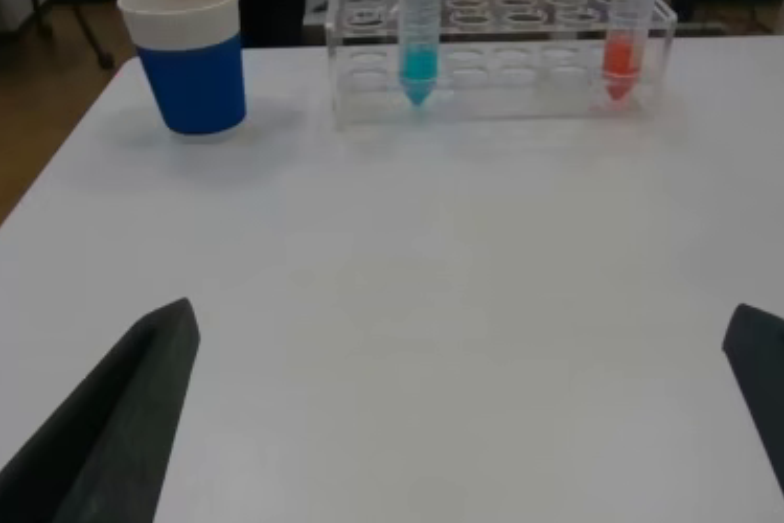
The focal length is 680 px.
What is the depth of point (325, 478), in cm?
27.4
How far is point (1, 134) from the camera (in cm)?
210.3
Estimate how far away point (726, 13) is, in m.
2.829
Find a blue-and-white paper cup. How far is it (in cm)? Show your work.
Position in the image: (199, 61)
Edges: (142, 59), (240, 54)
Size in pixels = √((240 - 142)² + (59 - 54)²) = 98 px
Real size ≈ 6.3 cm
Depth = focal length × real size / size in pixels = 680 × 6.3 / 98 = 43.7 cm
